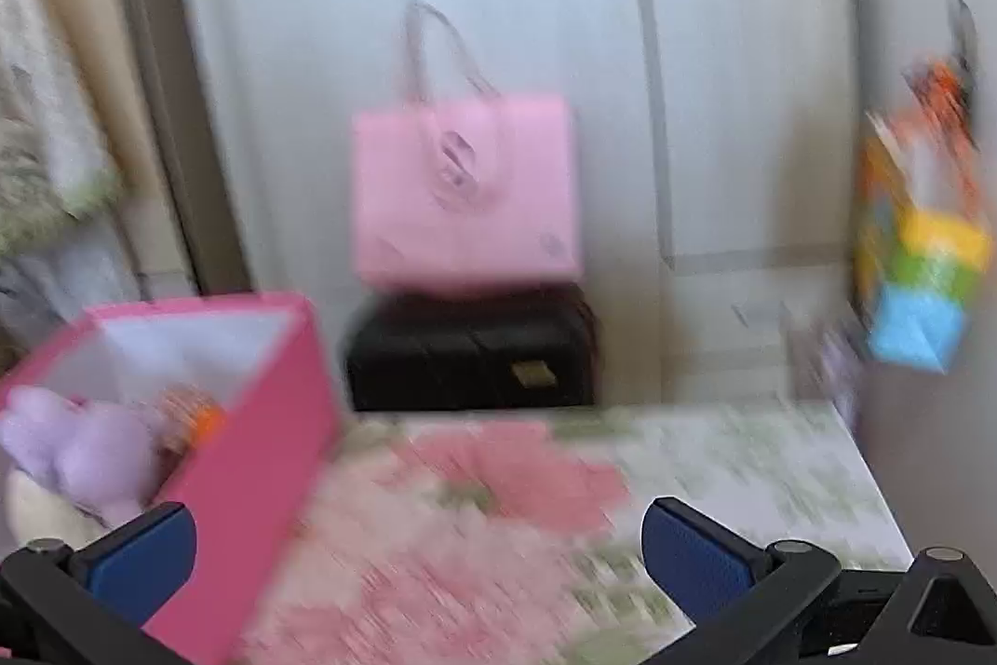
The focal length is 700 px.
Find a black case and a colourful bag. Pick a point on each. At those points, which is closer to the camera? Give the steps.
Black case: pixel (527, 347), depth ≈ 92.5 cm
Colourful bag: pixel (925, 234), depth ≈ 57.9 cm
Compare the depths: 57.9 < 92.5
Closer to the camera: colourful bag
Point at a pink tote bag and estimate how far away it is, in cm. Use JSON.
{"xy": [464, 192], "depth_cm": 95.2}
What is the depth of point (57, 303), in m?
1.248
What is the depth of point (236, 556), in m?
0.357
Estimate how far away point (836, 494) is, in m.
0.373
